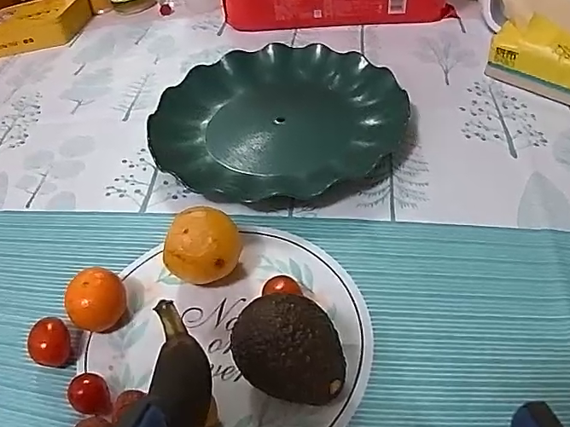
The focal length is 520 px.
Determine the physical width of the avocado located at x=285, y=343. [centimeters]

It's about 6.3 cm across.

Depth-wise, the avocado located at x=285, y=343 or the yellow tissue pack located at x=541, y=58: which comes first?

The avocado, it seems.

How far away does the dark green plate sit from the point where this was shot? [centimeters]

It's about 48.1 cm away.

